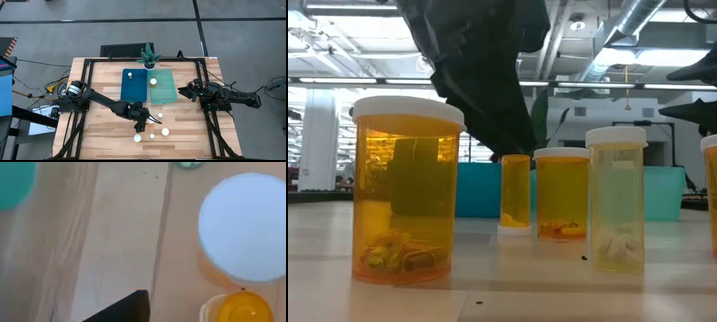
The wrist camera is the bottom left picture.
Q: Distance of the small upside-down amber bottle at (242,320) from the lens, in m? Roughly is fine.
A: About 0.10 m.
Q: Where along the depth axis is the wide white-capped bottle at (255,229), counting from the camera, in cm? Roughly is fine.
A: About 10 cm.
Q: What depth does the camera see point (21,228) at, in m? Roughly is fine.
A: About 0.19 m.
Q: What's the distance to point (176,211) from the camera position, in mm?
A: About 183 mm.
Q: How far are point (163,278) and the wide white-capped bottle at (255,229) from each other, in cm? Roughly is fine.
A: About 8 cm.
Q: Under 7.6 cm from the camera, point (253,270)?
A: No.
